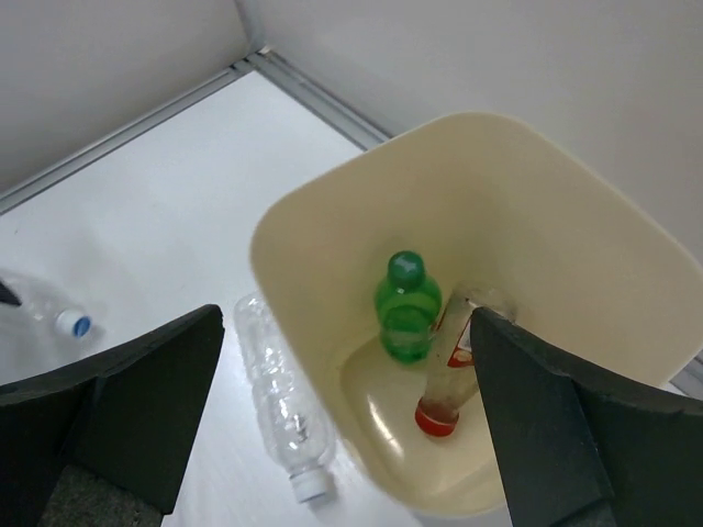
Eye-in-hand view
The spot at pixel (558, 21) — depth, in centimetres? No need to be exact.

That's 35 centimetres.

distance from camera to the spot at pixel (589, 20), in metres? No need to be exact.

That's 0.33 metres.

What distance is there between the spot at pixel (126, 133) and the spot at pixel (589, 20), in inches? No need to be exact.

It's about 27 inches.

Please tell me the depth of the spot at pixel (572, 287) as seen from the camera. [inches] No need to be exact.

Depth: 12 inches.

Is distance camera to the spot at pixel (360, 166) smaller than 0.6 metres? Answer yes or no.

yes

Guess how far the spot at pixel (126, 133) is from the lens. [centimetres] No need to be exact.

That's 72 centimetres.

